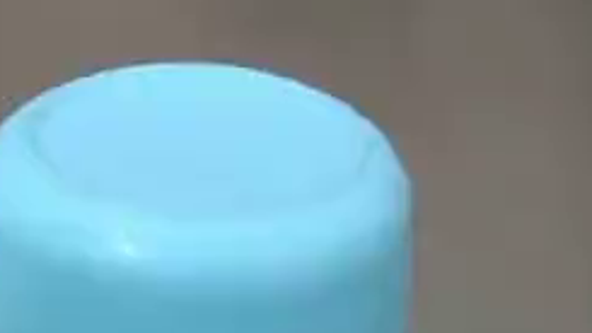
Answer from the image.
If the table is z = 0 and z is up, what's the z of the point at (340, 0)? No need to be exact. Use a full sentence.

The point at (340, 0) is 0 centimeters above the table.

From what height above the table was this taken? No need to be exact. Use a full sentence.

The lens's height over the table is 37 centimeters.

